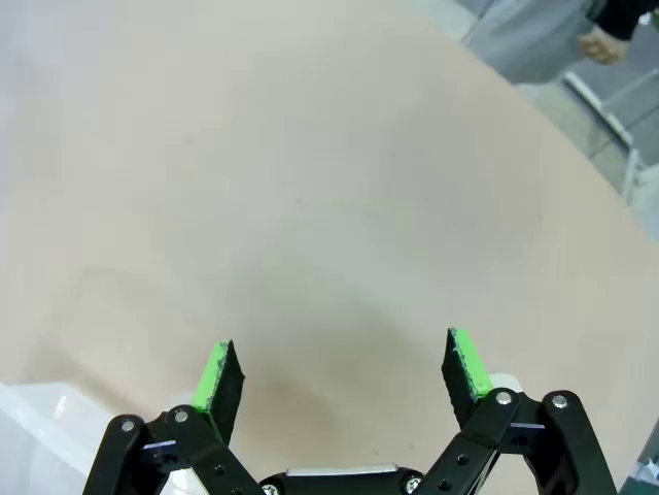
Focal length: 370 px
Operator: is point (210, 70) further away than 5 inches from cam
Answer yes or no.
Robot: yes
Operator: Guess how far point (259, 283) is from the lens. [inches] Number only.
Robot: 9.6
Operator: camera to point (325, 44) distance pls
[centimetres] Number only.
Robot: 27.0
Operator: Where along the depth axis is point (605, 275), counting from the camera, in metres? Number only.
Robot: 0.285
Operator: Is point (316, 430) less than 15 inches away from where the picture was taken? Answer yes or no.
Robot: yes
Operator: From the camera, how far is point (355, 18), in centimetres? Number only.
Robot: 27.6
